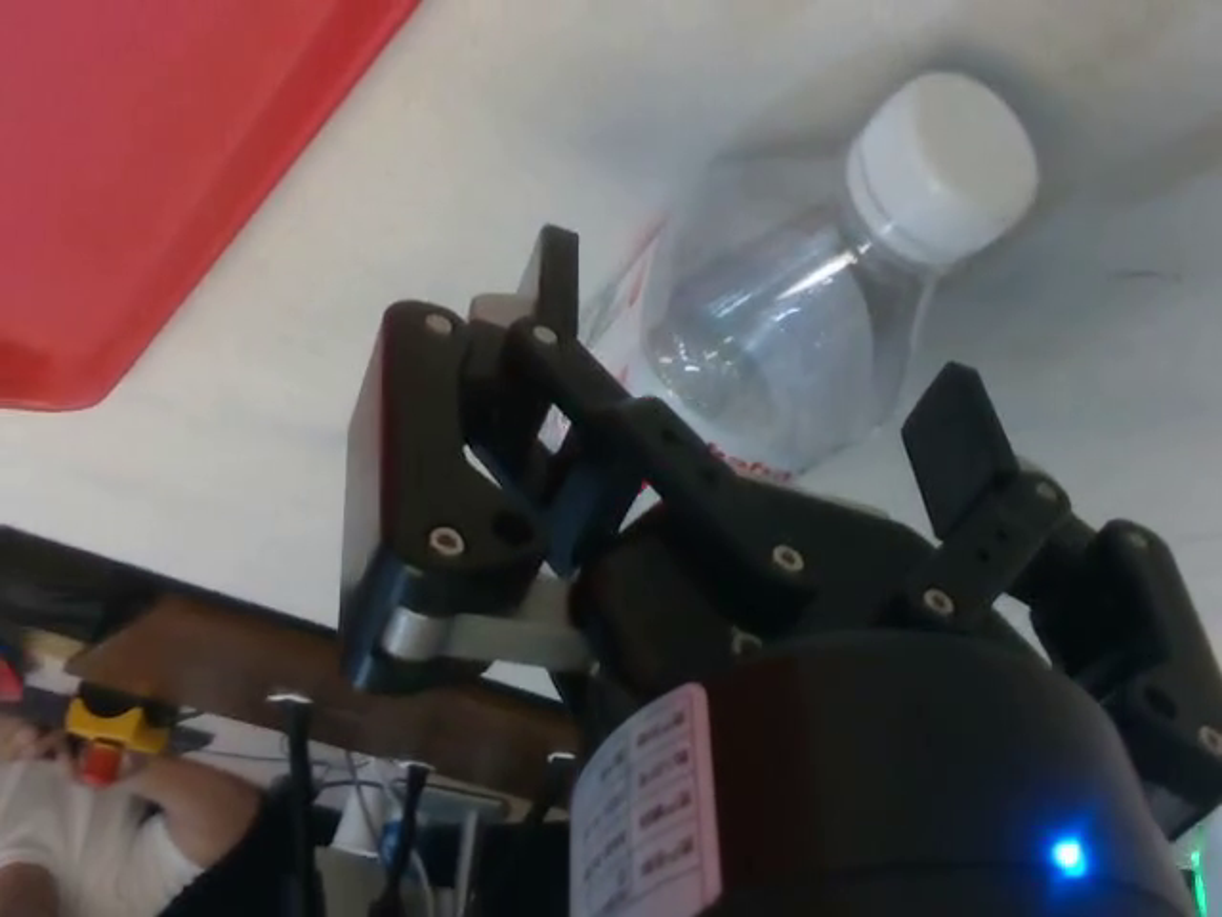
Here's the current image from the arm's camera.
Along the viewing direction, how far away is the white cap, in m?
0.205
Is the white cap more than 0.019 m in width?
Yes
